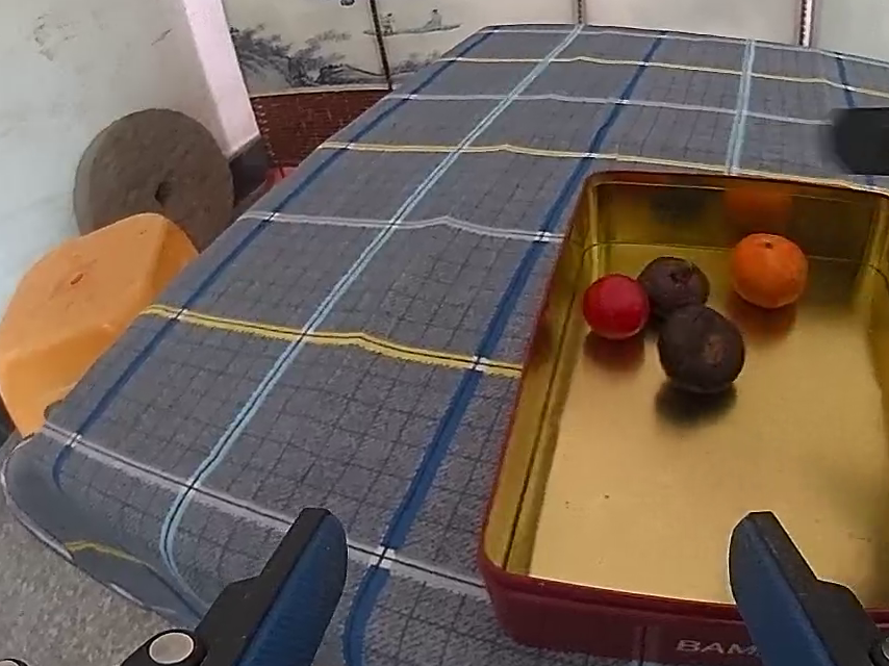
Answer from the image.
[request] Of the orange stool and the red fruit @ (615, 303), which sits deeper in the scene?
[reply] The orange stool.
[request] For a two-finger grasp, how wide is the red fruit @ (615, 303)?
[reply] 31 mm.
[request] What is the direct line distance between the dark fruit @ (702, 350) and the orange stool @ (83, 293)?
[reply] 799 mm.
